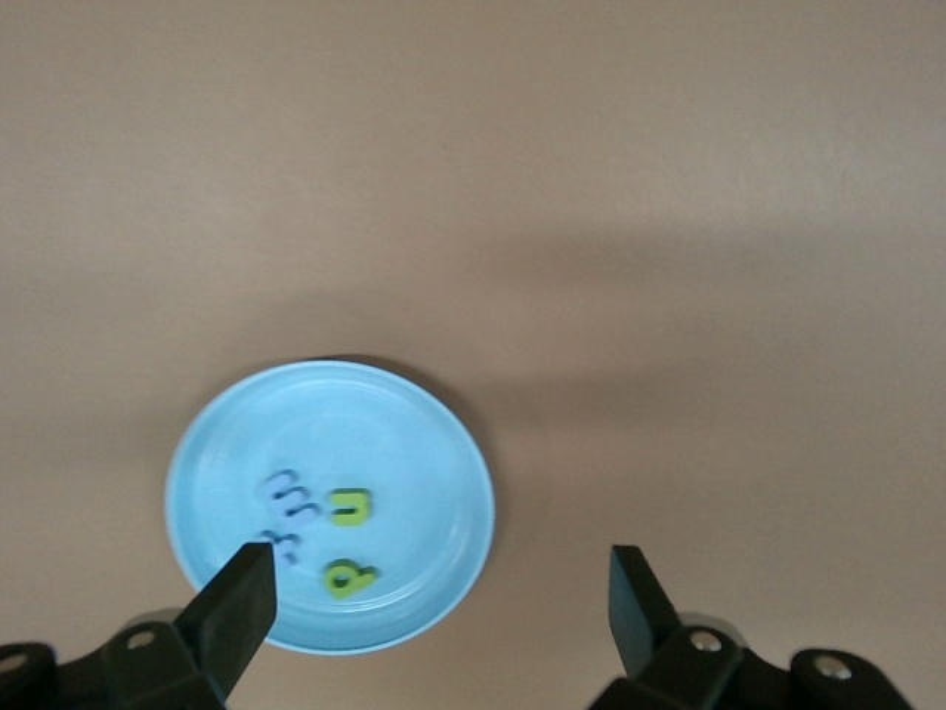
Q1. check: width of the green p-like letter < 5 cm?
A1. Yes.

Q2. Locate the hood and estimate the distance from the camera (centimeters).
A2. Can't see any hood.

